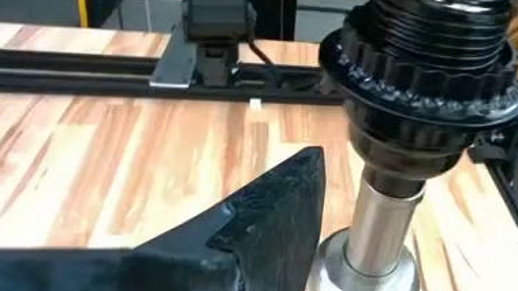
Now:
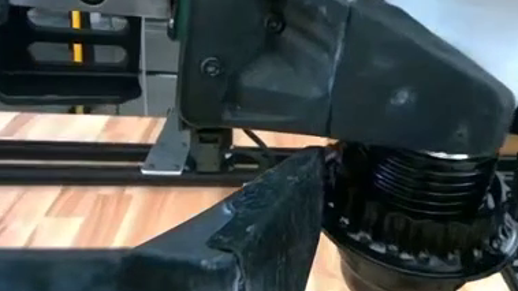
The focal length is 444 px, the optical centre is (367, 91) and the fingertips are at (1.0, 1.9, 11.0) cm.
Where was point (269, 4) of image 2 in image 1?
out of view
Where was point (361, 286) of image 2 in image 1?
[369, 146]
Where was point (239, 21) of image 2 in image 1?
out of view
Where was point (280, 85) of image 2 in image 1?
out of view
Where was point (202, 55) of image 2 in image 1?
out of view
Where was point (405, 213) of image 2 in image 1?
[416, 64]
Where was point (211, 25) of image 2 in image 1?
out of view
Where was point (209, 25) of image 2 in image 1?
out of view
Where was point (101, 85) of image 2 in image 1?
out of view
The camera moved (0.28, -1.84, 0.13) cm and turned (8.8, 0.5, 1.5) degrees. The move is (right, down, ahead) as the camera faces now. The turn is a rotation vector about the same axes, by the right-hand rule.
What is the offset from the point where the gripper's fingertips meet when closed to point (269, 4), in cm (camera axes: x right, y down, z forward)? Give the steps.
Same point in image 1: out of view, so can't triangulate
Depth by eye: about 11.2 cm
Right of the camera = (x - centre x) * depth / focal length = (269 - 367) * 11.2 / 444 = -2.5 cm
Down from the camera = (y - centre y) * depth / focal length = (4 - 91) * 11.2 / 444 = -2.2 cm
From the fingertips = (right, down, depth) - fingertips = (-2.5, -2.2, 11.2) - (1.0, 1.9, 11.0) = (-3.5, -4.1, 0.2) cm
Would the fingertips close on that exact spot? no
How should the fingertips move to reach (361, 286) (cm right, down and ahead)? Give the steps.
Same point in image 1: (369, 146)
Lens distortion: small
With the camera's turn undone = (369, 146) rotated by (-8.8, -0.5, -1.5) degrees = (368, 217)
Disparity in y = 217 - 286 = -69 px
Pixels from centre = 217 - 91 = 126 px
Depth = (focal length * move down - pixels from centre * move ahead) / disparity = (444 * (-1.84) - 126 * 0.13) / (-69) = (-816.96 - 16.38) / (-69) = -833.34 / (-69) = 12.1 cm
Right of the camera = (x - centre x) * depth / focal length = (361 - 367) * 12.1 / 444 = -0.2 cm
Down from the camera = (y - centre y) * depth / focal length = (286 - 91) * 12.1 / 444 = 5.3 cm
From the fingertips = (right, down, depth) - fingertips = (-0.2, 5.3, 12.1) - (1.0, 1.9, 11.0) = (-1.2, 3.4, 1.1) cm
Would the fingertips close on that exact spot? no
